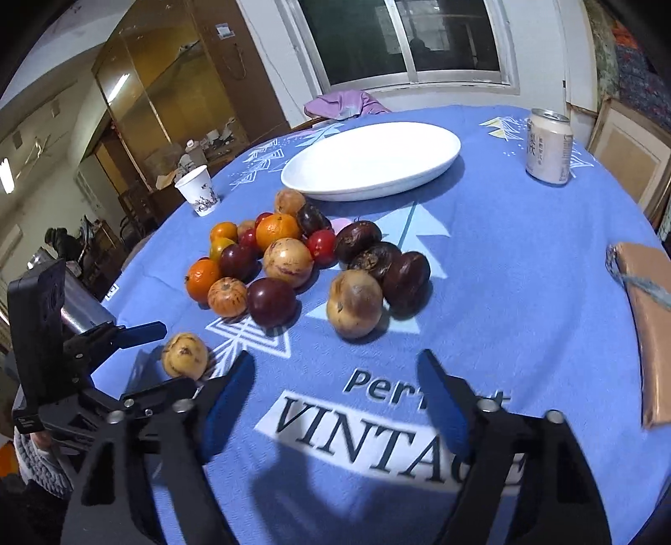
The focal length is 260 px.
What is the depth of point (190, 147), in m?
1.12
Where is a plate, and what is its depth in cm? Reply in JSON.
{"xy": [381, 159], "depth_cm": 35.3}
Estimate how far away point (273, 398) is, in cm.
16.3
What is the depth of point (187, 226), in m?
0.44
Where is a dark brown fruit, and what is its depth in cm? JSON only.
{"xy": [357, 237], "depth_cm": 20.2}
